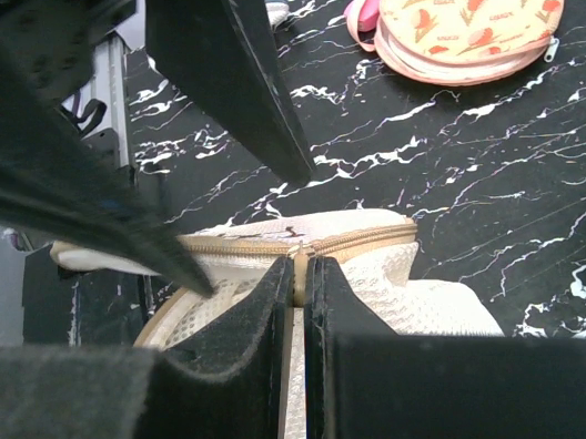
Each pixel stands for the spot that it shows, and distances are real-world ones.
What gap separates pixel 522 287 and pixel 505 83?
0.21 meters

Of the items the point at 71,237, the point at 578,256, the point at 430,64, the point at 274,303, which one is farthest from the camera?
the point at 430,64

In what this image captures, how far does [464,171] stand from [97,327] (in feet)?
1.16

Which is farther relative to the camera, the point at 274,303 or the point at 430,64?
the point at 430,64

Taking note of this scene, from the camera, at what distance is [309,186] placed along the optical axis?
45.1 centimetres

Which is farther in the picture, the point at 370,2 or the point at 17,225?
the point at 370,2

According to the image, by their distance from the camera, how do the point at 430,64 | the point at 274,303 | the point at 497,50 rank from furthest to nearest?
the point at 430,64 > the point at 497,50 > the point at 274,303

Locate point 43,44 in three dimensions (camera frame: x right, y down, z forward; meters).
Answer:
(-0.068, -0.048, 0.136)

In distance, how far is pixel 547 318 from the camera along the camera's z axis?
1.037 feet

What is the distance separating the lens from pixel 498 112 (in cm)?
42.5

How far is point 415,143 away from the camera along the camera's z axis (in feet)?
1.44

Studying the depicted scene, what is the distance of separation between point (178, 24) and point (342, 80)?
1.267 ft

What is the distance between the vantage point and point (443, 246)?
0.37 meters

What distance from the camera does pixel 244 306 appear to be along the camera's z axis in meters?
0.10

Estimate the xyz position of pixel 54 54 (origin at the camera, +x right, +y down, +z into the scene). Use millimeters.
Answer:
(-68, -47, 142)

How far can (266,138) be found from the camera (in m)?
0.17

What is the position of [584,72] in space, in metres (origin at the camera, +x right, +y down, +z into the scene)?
(0.268, -0.135, 0.417)

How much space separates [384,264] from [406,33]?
0.38 m

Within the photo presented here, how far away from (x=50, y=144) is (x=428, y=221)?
12.89 inches

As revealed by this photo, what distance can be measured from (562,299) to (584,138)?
15.0cm

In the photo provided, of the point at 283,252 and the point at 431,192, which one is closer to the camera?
the point at 283,252

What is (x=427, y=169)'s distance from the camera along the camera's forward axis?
1.370 feet

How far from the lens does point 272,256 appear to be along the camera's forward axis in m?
0.15
